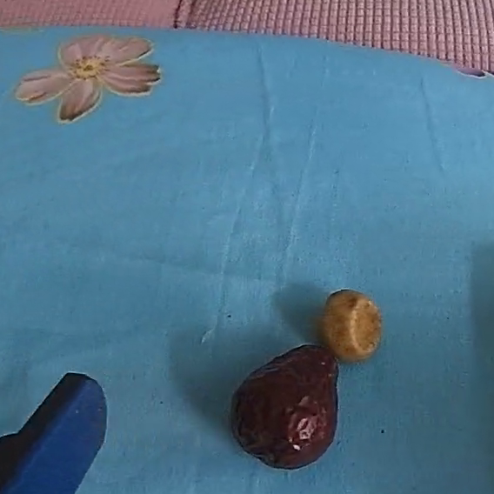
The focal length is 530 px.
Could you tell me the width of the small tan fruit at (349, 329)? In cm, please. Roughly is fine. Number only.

2

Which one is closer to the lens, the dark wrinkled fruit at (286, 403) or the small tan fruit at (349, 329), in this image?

dark wrinkled fruit

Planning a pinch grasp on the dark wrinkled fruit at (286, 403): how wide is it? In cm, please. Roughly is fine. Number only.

3

